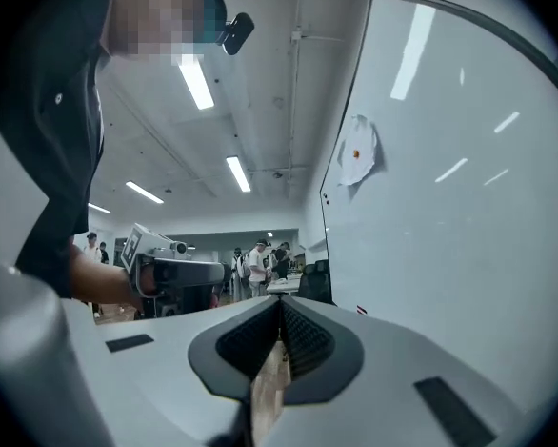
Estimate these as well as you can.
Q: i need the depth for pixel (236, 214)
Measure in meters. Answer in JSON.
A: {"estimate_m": 4.534}
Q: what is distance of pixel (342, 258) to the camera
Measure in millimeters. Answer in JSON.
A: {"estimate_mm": 735}
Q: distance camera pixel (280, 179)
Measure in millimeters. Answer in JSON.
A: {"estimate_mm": 3496}
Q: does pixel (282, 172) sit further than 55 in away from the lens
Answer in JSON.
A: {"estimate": true}
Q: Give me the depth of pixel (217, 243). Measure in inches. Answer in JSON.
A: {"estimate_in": 198.6}
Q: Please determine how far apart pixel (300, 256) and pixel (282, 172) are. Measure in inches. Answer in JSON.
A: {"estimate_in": 113.3}
